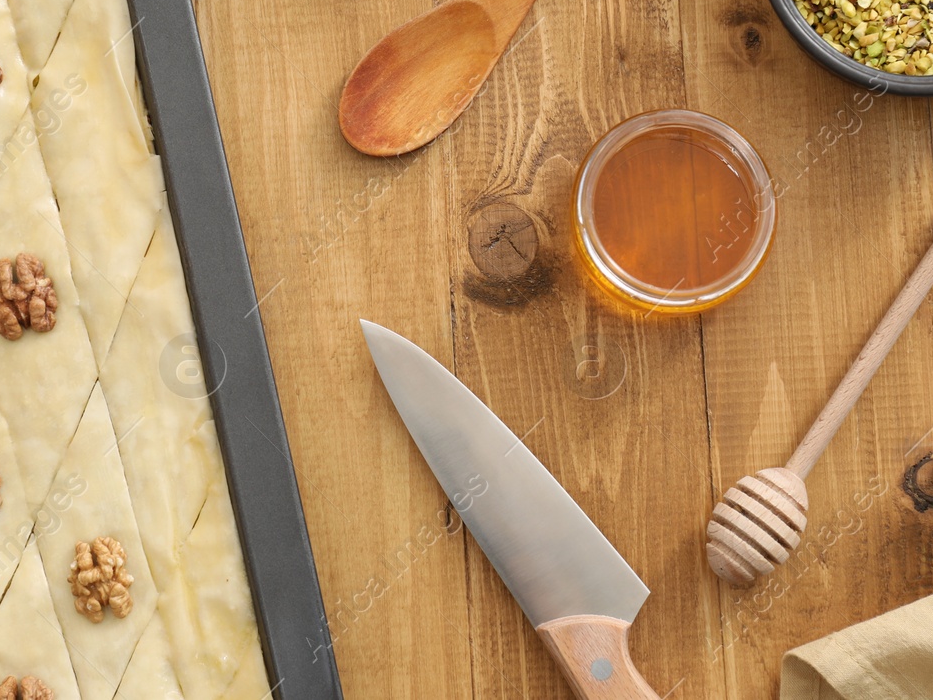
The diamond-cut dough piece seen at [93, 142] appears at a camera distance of 0.501 m.
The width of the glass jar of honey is 0.070 m.
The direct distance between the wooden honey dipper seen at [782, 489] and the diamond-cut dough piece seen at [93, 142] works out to 0.259 m.
